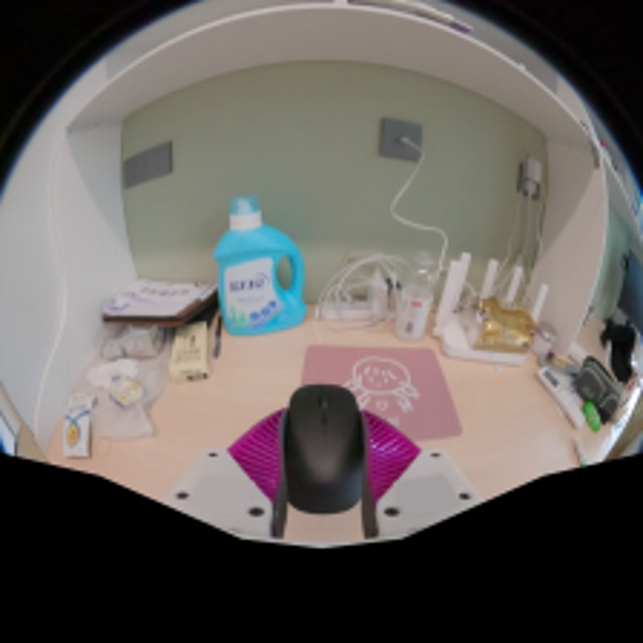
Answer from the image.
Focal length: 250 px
How far into the scene is the blue detergent bottle at [248, 256], counting from the camera, in centimetres? Roughly 42.7 centimeters
Planning a pinch grasp on the blue detergent bottle at [248, 256]: how wide is it, in centimetres? Roughly 16.7 centimeters
